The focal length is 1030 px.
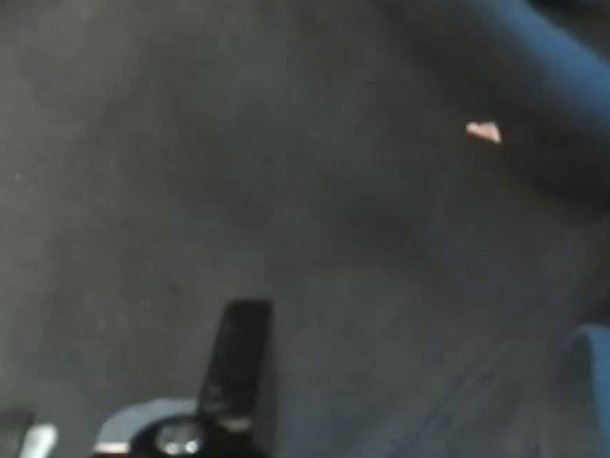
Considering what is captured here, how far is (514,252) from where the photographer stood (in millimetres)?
196

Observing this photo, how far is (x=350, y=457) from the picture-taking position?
205 millimetres

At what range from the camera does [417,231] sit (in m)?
0.198

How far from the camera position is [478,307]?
0.199 m

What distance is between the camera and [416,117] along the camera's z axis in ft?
0.632

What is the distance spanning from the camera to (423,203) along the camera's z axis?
0.645 ft

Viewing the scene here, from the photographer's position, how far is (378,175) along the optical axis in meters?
0.196

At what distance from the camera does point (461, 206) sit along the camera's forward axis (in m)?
0.196
